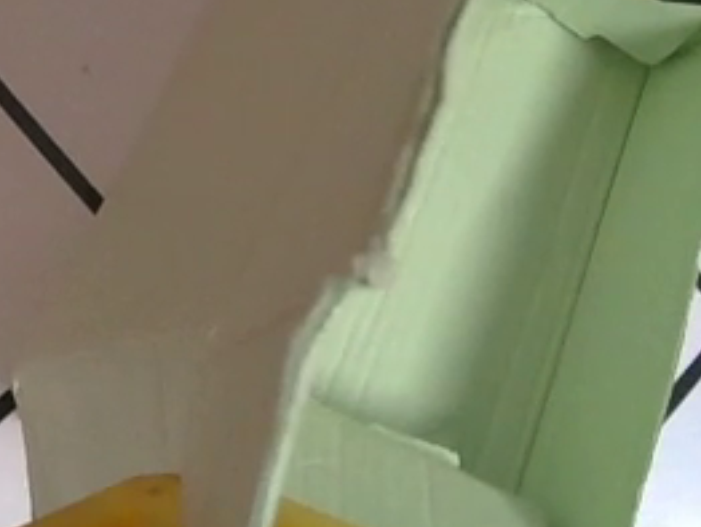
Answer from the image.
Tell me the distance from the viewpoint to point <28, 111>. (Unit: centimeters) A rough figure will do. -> 22
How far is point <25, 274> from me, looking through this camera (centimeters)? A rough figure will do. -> 21
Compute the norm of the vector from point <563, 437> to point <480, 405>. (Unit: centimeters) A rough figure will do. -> 2
